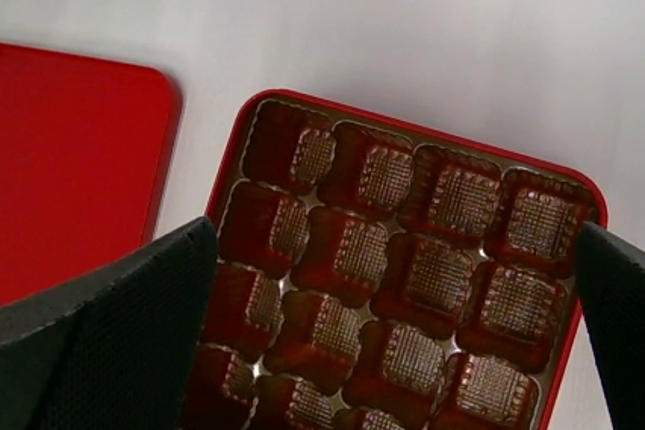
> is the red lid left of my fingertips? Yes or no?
Yes
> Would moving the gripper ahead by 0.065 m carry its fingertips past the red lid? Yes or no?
No
